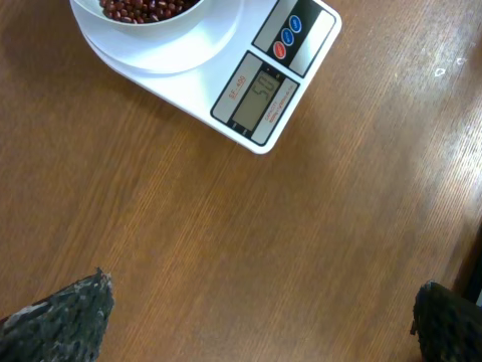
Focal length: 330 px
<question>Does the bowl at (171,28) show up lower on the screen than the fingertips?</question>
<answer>no</answer>
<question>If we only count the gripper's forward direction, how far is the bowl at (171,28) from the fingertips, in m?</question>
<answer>0.188 m</answer>
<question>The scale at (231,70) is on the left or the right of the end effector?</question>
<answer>left</answer>
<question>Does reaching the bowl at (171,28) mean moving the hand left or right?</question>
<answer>left</answer>
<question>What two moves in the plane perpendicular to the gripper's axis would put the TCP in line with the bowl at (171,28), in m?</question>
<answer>0.070 m to the left, then 0.068 m up</answer>
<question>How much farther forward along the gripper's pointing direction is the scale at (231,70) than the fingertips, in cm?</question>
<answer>22.7 cm</answer>
